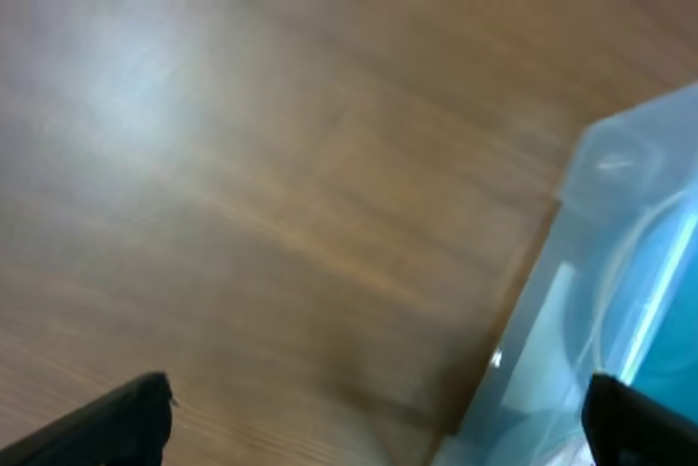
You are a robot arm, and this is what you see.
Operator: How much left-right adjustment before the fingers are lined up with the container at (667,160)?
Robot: right: 155 millimetres
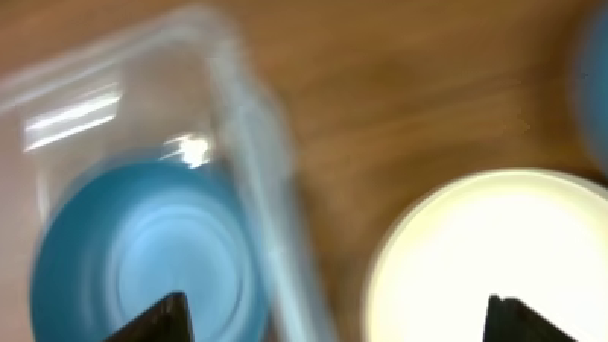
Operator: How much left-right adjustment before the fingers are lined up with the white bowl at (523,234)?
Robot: right: 125 millimetres
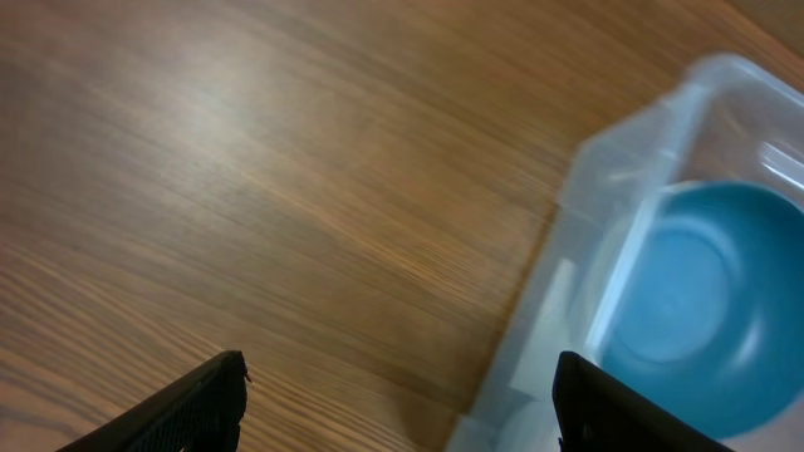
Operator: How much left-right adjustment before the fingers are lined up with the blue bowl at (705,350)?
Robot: right: 269 millimetres
